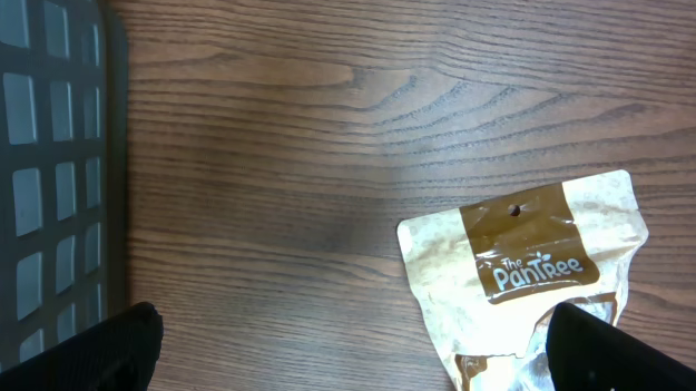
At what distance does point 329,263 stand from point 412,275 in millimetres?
59

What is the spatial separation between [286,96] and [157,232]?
5.08 inches

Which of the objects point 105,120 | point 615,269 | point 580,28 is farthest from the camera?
point 615,269

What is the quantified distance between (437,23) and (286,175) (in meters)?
0.135

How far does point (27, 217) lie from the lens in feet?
0.472

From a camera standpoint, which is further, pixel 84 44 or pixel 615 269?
pixel 615 269

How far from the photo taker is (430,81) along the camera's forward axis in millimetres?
231

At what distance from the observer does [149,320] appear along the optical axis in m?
0.090

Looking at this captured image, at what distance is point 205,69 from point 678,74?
11.88 inches

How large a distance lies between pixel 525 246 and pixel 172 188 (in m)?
0.244

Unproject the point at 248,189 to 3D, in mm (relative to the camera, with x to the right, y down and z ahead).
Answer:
(-67, -4, 243)

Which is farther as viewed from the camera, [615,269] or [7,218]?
[615,269]

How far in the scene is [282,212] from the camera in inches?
9.68

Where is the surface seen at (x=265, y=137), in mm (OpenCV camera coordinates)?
(-54, -38, 238)

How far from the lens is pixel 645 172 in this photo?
23.9 centimetres

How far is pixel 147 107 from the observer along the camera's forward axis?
9.24 inches

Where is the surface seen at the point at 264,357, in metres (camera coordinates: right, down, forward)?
(-0.061, 0.119, 0.265)

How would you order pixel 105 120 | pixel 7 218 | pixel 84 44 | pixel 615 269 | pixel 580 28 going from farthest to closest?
pixel 615 269 → pixel 580 28 → pixel 105 120 → pixel 84 44 → pixel 7 218

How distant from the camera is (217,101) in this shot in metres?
0.234

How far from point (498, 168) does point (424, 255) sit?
0.251 feet

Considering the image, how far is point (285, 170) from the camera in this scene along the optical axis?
9.49 inches

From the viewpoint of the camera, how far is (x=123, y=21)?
22.6cm

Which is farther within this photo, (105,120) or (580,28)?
(580,28)
